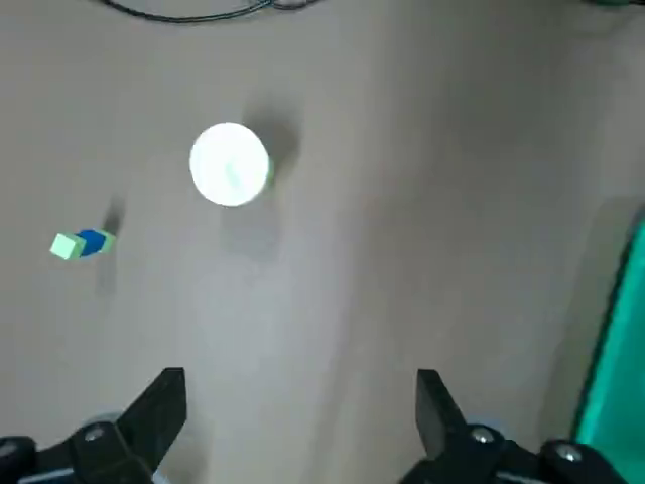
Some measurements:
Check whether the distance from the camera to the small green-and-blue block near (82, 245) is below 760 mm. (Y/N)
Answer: Y
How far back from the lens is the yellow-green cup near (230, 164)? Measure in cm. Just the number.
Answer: 36.6
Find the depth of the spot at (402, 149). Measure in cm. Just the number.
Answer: 44.1
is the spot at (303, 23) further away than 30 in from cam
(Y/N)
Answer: N
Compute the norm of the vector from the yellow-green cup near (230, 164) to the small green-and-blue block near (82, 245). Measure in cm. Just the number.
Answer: 19.2
